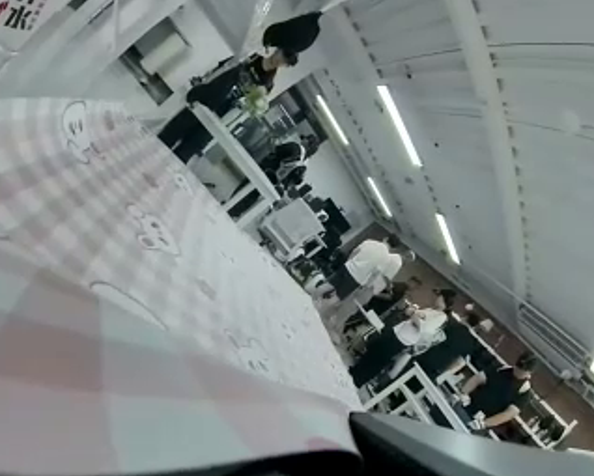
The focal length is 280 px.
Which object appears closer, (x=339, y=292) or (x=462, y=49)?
(x=462, y=49)

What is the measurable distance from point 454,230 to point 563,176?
8.136ft

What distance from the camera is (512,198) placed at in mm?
2571

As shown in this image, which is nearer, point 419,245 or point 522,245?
point 522,245

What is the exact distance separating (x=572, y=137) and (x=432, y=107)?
6.062 ft

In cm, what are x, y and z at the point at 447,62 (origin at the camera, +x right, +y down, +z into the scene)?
(151.1, -190.9, 250.3)

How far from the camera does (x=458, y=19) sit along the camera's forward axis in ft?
6.343

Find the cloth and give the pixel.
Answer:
(23, 331)

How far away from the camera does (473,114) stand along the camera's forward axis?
262.3 centimetres

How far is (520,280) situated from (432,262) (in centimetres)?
146.1

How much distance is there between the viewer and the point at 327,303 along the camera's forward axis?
11.839 feet

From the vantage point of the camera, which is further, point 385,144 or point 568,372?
point 385,144

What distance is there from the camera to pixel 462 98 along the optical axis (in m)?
2.622

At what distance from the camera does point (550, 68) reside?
4.890 feet

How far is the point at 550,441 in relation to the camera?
2077 mm

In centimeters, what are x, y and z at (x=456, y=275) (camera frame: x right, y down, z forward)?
(263.4, 58.9, 417.1)

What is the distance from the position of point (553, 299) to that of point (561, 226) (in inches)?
50.30

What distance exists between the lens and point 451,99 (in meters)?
2.806
